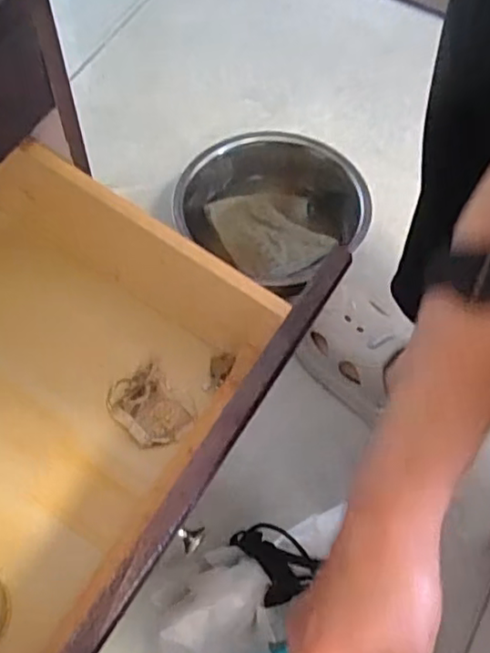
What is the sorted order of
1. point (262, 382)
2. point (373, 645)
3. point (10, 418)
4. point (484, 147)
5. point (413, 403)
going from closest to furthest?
point (373, 645) < point (413, 403) < point (262, 382) < point (10, 418) < point (484, 147)

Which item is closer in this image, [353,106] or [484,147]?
[484,147]

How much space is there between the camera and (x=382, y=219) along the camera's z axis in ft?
2.60

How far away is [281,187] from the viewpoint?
2.562 ft

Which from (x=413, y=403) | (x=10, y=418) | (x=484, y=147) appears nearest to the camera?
(x=413, y=403)

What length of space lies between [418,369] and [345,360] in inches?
14.06

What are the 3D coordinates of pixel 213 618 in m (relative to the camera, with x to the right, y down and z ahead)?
(-0.027, 0.256, 0.490)

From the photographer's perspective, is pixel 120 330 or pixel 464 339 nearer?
pixel 464 339

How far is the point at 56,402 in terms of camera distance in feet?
1.45

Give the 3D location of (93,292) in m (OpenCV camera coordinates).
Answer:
(-0.123, -0.023, 0.489)

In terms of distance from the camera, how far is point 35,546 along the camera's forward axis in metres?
0.39

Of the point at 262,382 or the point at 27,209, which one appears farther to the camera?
the point at 27,209

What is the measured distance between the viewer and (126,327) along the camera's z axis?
0.48m

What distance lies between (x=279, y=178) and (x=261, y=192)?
25 mm

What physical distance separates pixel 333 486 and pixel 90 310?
307 millimetres

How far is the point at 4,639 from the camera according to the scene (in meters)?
0.36

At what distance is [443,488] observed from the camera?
0.882ft

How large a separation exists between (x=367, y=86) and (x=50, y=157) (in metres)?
0.58

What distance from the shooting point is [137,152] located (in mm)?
846

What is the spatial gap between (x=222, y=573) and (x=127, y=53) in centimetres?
72.7

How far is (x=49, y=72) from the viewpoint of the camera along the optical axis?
37.5cm

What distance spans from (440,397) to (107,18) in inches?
32.80

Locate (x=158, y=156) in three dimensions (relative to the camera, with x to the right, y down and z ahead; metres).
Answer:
(-0.117, -0.216, 0.848)
